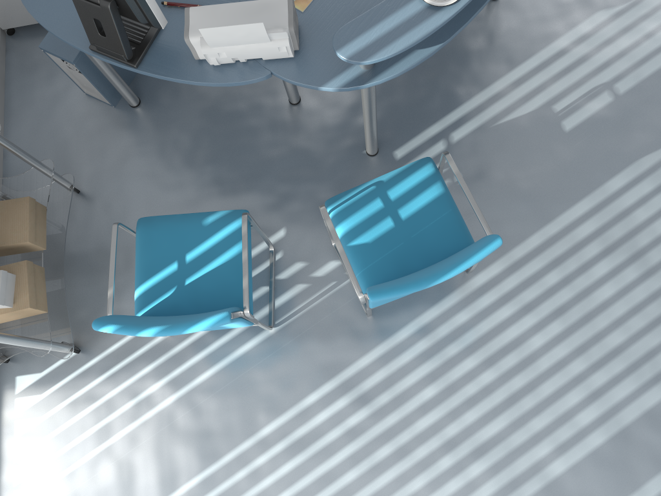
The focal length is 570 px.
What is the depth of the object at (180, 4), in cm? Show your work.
Edges: (161, 2), (197, 6)
Physical size: about 14.1 cm
Size in pixels = sqrt((197 - 161)^2 + (6 - 2)^2) = 36 px
Distance from the camera = focal length * physical size / size in pixels = 570 * 14.1 / 36 = 223.2 cm
